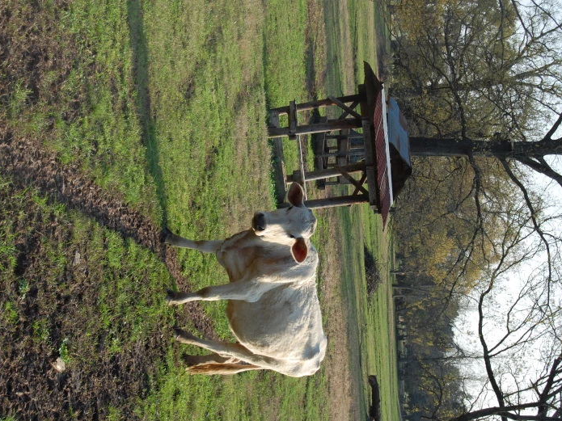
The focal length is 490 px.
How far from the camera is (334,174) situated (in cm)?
1091

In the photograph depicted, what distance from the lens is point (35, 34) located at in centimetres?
565

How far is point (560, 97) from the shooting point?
14.6m

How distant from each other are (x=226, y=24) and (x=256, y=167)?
315cm

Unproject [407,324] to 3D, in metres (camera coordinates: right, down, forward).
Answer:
(10.10, 9.07, 39.21)

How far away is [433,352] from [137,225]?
4812 centimetres

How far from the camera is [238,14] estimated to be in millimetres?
10950

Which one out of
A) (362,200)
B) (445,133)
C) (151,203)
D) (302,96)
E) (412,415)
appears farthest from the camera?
(412,415)

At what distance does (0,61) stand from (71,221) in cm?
190

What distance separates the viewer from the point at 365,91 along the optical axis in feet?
32.0

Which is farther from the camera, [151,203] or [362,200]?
[362,200]

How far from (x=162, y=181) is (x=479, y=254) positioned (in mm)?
19735

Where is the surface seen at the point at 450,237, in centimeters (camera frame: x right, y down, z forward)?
(885, 143, 2575)

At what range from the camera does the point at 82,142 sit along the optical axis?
20.2 feet

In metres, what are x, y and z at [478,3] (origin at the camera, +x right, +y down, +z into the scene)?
(8.19, -8.59, 20.52)

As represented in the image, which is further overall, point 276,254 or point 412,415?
point 412,415

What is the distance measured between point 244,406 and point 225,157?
5.04 m

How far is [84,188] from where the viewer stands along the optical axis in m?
6.13

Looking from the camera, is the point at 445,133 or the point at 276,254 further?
the point at 445,133

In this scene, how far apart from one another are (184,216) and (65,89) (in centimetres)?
295

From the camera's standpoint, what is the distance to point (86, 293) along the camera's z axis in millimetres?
5840

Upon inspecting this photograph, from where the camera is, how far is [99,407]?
580 cm

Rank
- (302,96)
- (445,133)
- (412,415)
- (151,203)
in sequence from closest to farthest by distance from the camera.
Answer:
(151,203), (302,96), (445,133), (412,415)
